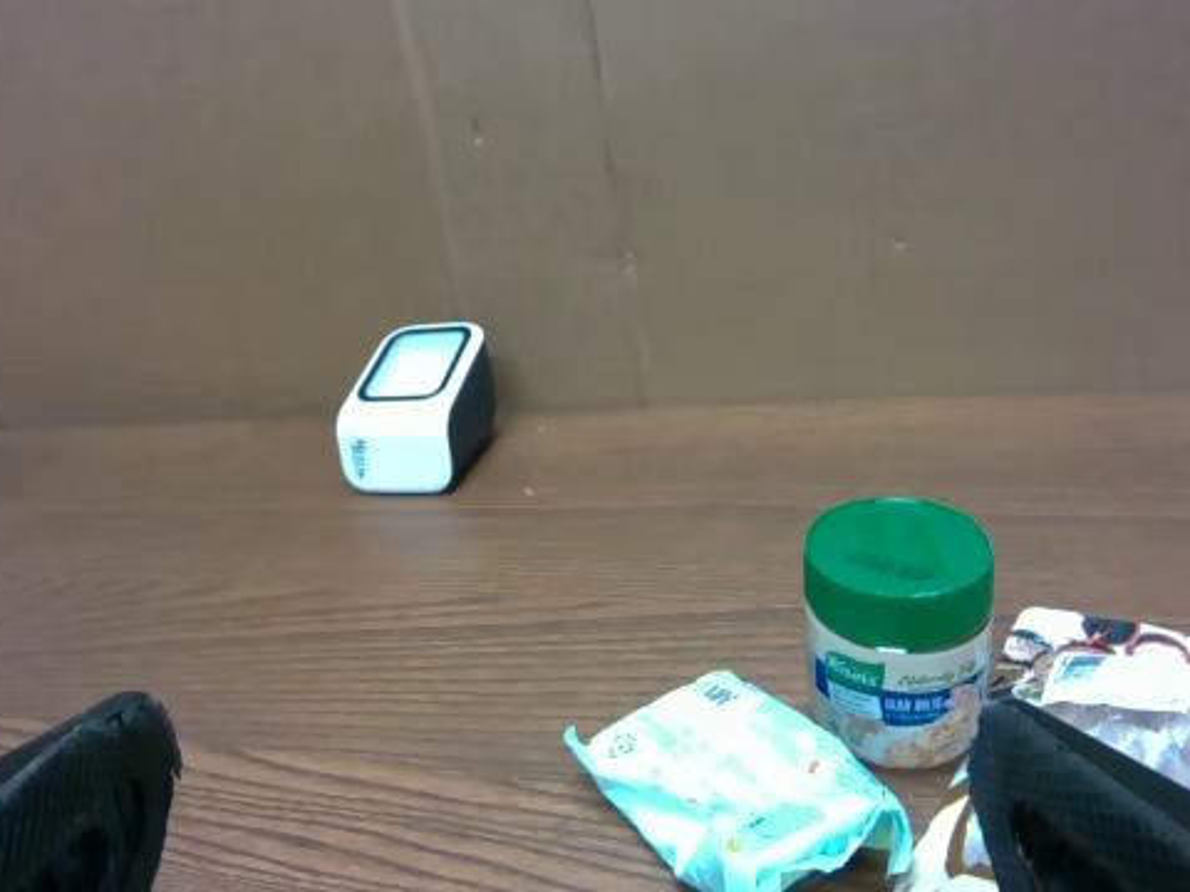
The pale green packet at <740, 781> — depth? [m] Roughly is fine. Tell me briefly.
I'd say 0.28 meters.
In the real world, how wide is the green-lidded jar at <898, 628>? [m] Roughly is fine. Tell me briefly.
That'd be about 0.06 meters.
Looking at this picture, how long is the green-lidded jar at <898, 628>? [m] Roughly is fine. Tell me briefly.
Roughly 0.10 meters at its longest.
Give me the range from the camera to the green-lidded jar at <898, 628>. [m] Roughly is fine. Tell me briefly.
The depth is 0.27 meters.
